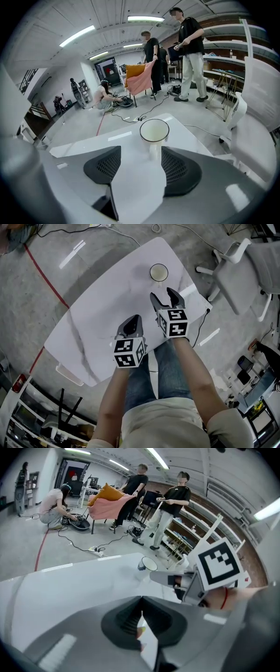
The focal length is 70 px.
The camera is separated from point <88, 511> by 1.69 metres.
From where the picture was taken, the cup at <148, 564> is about 0.30 metres away.
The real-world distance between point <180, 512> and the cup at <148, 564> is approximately 3.14 metres.
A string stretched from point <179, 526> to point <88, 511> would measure 3.29 metres.
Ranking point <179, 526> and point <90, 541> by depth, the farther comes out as point <179, 526>.
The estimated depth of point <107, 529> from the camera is 1.42 metres.
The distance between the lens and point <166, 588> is 0.36 metres.
